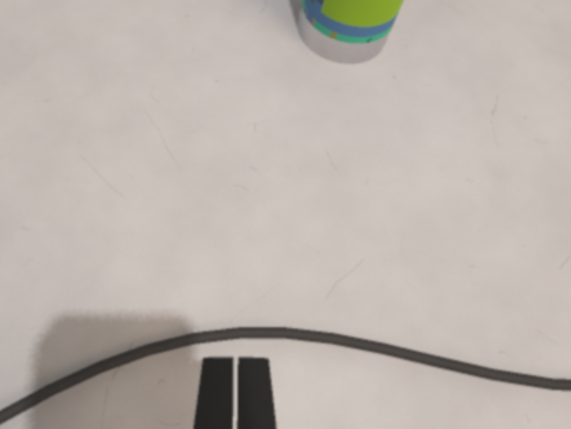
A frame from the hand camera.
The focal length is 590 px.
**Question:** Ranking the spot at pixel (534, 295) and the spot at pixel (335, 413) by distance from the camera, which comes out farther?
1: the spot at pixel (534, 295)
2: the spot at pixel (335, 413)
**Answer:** 1

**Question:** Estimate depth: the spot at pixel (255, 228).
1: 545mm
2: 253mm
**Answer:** 2

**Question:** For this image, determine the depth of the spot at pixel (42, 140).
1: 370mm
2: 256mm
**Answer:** 2

